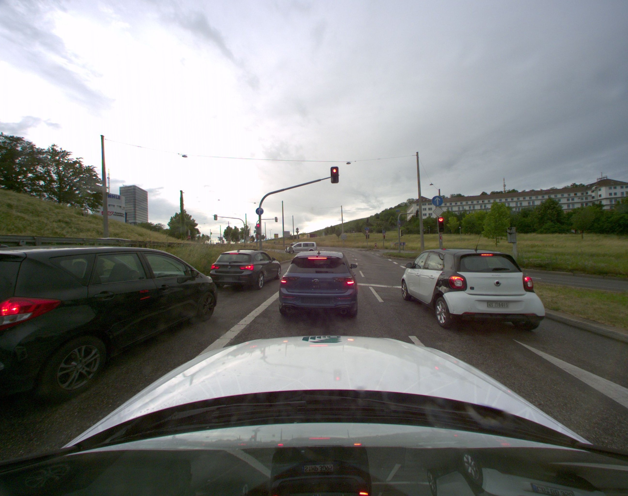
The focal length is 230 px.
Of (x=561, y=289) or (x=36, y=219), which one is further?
(x=36, y=219)

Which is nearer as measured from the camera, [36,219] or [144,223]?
[36,219]

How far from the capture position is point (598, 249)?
1206 inches

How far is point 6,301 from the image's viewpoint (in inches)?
83.3

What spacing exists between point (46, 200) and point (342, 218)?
186ft

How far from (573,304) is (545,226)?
8776 centimetres

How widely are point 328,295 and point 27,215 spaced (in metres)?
33.6

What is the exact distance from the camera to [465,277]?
4.31 m

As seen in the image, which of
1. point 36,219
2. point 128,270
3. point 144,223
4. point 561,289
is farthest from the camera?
point 144,223

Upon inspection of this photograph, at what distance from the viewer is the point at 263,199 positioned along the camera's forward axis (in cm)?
1812

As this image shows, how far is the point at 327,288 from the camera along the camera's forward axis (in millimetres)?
4838

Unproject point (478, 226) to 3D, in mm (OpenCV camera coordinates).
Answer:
(46688, -5834, 68630)

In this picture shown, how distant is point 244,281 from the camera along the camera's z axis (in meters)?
8.01

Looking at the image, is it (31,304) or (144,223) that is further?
(144,223)

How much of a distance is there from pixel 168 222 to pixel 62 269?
78.1m

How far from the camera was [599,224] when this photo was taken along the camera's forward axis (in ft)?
192

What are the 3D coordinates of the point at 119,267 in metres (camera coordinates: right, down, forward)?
(-2.92, 0.31, 3.45)

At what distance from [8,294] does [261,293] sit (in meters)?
5.95

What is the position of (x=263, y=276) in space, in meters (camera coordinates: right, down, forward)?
(-2.09, 1.14, 8.93)

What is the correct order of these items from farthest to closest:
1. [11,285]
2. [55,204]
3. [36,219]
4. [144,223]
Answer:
[144,223]
[55,204]
[36,219]
[11,285]

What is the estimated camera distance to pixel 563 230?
66103 mm

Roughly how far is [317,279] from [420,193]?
26.5 meters

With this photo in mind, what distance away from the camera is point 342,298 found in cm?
473
